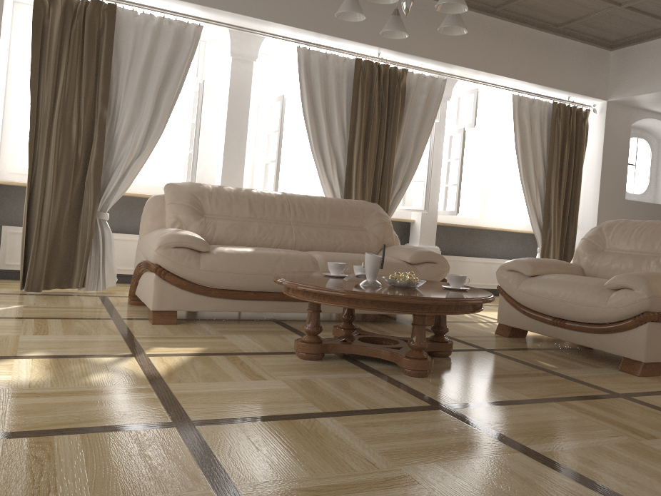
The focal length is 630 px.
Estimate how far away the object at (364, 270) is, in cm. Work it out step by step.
Endpoints: (353, 268), (379, 268)
Actual size ≈ 13.9 cm
Size in pixels = 379 - 353 = 26 px
Distance = focal length × actual size / size in pixels = 630 × 13.9 / 26 = 336.8 cm
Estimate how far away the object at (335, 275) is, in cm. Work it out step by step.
Endpoints: (322, 274), (348, 276)
Actual size ≈ 14.7 cm
Size in pixels = √((348 - 322)² + (276 - 274)²) = 26 px
Distance = focal length × actual size / size in pixels = 630 × 14.7 / 26 = 356.2 cm
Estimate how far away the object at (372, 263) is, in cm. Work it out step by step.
Endpoints: (383, 244), (378, 287)
Actual size ≈ 21.7 cm
Size in pixels = √((383 - 378)² + (287 - 244)²) = 43 px
Distance = focal length × actual size / size in pixels = 630 × 21.7 / 43 = 317.9 cm
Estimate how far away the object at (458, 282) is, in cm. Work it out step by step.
Endpoints: (446, 277), (469, 281)
Actual size ≈ 12.4 cm
Size in pixels = √((469 - 446)² + (281 - 277)²) = 23 px
Distance = focal length × actual size / size in pixels = 630 × 12.4 / 23 = 339.7 cm
